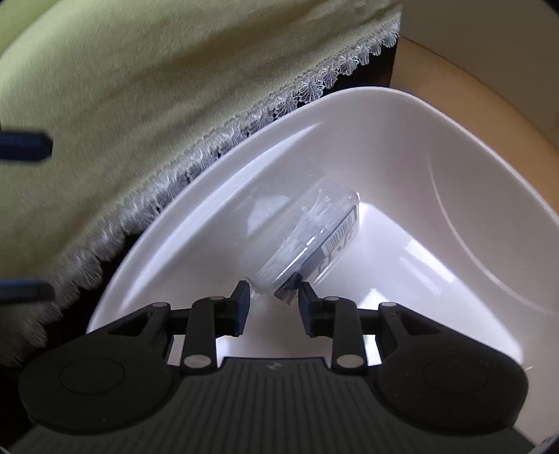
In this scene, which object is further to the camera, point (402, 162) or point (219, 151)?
point (219, 151)

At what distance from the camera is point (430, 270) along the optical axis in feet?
0.59

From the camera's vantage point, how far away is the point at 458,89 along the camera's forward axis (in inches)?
7.59

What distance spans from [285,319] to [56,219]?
0.26m

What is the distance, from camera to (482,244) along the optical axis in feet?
0.44

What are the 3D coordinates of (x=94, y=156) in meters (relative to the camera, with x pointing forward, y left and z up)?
(0.214, 0.183, 0.069)

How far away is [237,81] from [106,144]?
17.3 cm

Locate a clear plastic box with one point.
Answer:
(311,238)

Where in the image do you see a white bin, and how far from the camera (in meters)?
[384,101], 0.121 meters

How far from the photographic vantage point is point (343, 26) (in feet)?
1.07

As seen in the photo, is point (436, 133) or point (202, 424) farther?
point (436, 133)

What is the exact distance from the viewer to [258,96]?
0.33 meters

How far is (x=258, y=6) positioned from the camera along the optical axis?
0.676 feet

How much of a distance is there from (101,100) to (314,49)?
310 mm

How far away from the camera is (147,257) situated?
0.11m

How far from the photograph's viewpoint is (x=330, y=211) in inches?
6.19

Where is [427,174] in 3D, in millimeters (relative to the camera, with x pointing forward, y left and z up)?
(141, -95, 31)

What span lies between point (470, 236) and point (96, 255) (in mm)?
382

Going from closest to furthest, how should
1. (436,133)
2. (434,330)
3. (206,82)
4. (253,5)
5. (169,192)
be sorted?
(434,330) → (436,133) → (253,5) → (206,82) → (169,192)
